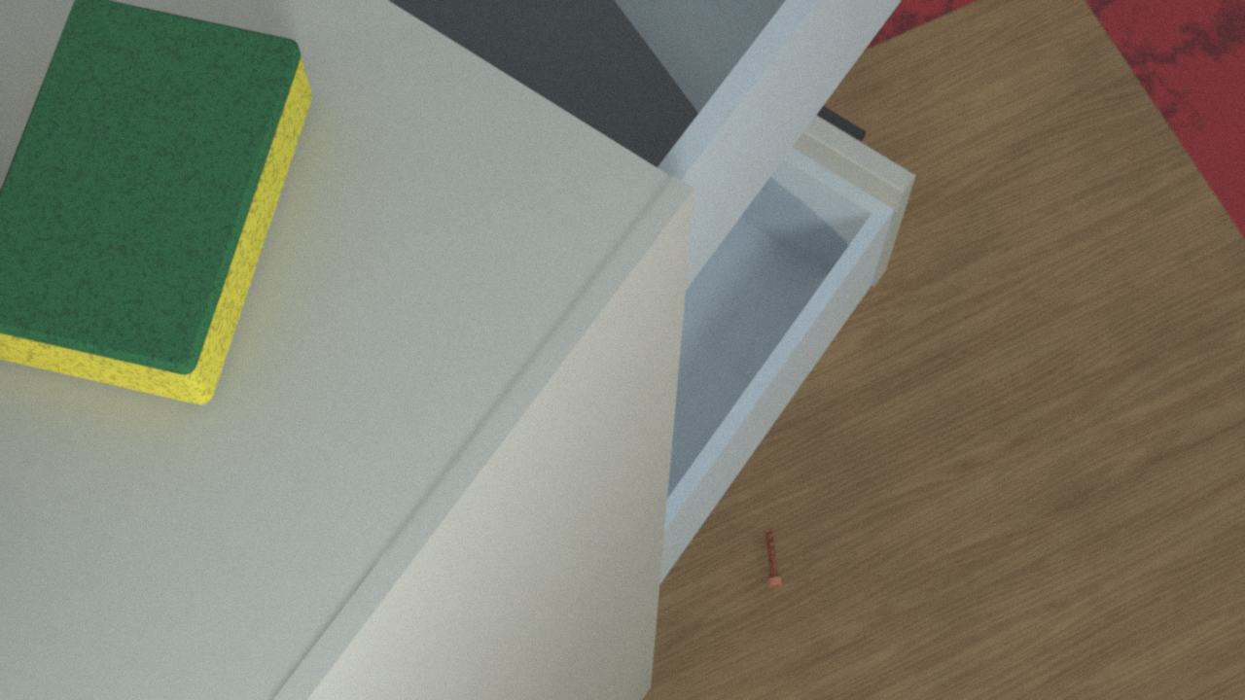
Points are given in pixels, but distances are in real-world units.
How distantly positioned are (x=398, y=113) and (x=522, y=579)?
0.170 m

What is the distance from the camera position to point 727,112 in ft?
1.941

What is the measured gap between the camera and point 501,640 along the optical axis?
26.52 inches

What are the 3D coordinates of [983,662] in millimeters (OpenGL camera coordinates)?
(210, -181, -1162)

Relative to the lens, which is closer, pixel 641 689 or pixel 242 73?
pixel 242 73

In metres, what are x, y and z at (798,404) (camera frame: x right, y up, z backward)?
(0.107, -0.033, -1.220)

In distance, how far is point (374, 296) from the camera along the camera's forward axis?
1.756 ft

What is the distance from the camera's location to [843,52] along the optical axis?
68.3 cm

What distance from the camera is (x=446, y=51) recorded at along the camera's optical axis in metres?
0.563

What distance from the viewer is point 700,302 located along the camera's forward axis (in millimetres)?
1093

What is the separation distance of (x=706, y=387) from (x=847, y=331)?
190 millimetres

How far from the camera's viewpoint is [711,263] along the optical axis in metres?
1.101

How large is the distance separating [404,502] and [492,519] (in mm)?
51

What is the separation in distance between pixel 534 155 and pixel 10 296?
0.144 metres

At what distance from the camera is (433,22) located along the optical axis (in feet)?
2.184

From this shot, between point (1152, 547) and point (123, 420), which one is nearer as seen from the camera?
point (123, 420)

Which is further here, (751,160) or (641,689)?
(641,689)
